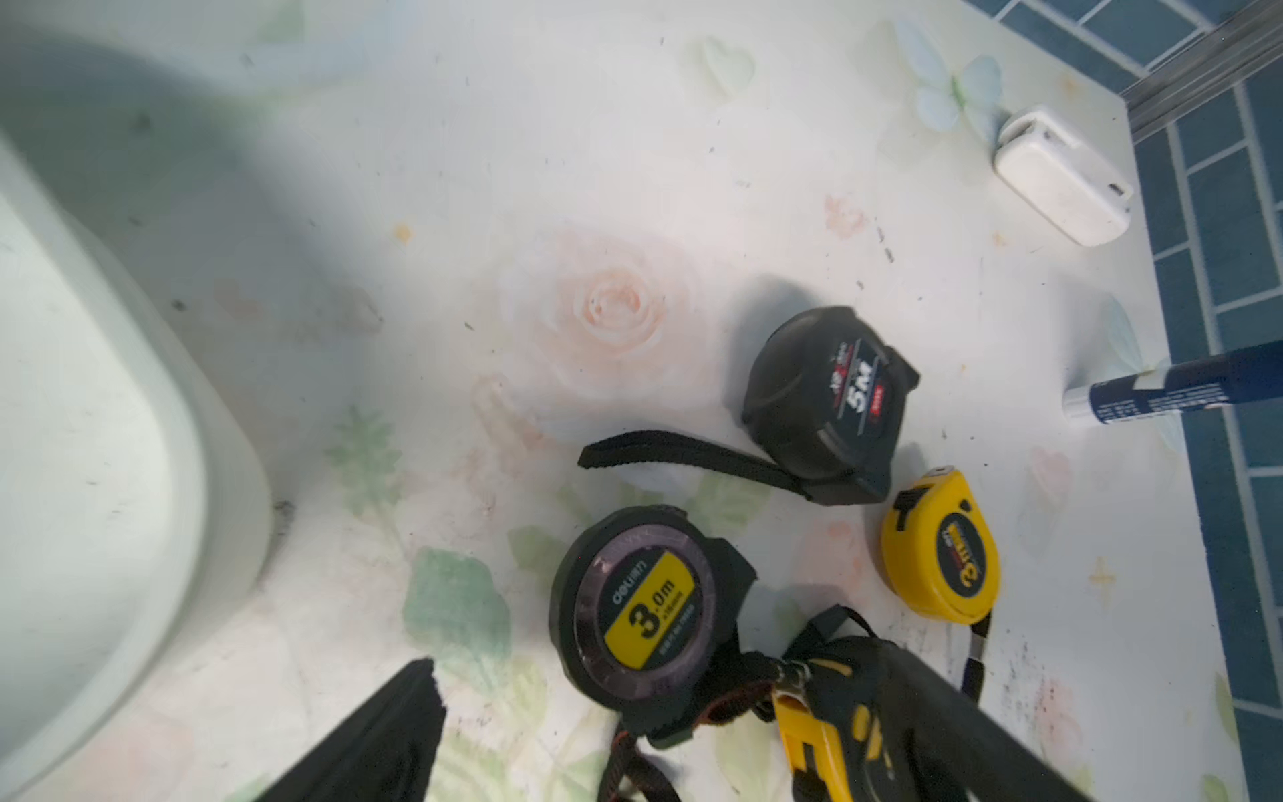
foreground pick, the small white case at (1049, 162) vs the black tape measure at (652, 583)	the black tape measure
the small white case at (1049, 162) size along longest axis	4.2 inches
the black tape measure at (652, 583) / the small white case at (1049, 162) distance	14.4 inches
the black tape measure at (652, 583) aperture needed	2.3 inches
